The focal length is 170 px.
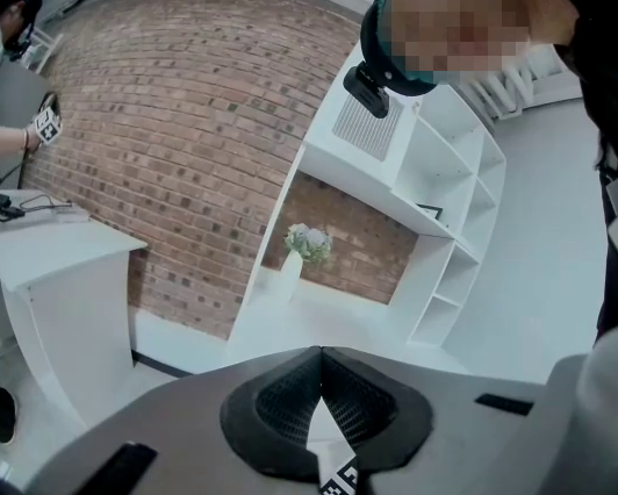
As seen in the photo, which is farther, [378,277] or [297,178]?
[378,277]

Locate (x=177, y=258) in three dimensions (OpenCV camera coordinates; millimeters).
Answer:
(-600, 43, 699)

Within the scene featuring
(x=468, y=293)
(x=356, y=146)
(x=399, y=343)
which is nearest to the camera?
(x=356, y=146)

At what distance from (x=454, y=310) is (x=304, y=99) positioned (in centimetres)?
126.9

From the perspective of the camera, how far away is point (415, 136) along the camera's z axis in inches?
22.72

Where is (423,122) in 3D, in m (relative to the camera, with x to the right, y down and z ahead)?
(0.401, -0.457, 0.488)

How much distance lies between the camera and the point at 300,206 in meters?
0.760

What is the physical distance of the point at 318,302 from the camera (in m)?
0.749

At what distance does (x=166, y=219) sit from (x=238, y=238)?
34.6 centimetres

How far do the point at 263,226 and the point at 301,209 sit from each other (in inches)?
7.11

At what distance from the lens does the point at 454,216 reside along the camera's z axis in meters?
0.622

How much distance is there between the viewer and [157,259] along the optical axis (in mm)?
679

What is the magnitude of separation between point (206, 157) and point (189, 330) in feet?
2.712

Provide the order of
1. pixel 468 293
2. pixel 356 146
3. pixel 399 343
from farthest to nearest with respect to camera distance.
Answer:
pixel 468 293 > pixel 399 343 > pixel 356 146

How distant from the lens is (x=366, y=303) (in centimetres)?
81.2

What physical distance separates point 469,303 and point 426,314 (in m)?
0.254

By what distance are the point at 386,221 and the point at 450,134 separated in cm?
65.1

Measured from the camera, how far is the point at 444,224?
0.661 m

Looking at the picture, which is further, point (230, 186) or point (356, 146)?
point (230, 186)

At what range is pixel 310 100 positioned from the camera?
68.9 centimetres

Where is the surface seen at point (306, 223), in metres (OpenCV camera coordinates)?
(-0.013, -0.106, 0.777)

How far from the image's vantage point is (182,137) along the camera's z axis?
0.619m
